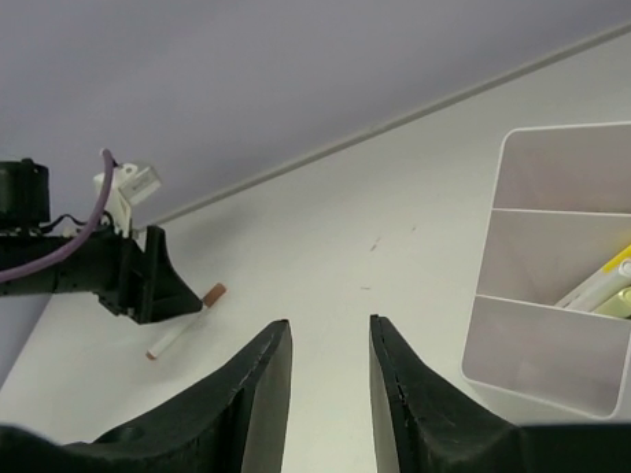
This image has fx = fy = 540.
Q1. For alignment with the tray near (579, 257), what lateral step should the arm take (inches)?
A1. 5.7 inches right

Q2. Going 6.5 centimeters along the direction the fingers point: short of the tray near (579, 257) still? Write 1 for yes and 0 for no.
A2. 1

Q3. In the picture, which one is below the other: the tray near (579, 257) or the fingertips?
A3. the fingertips

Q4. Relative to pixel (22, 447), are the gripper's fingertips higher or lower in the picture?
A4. higher

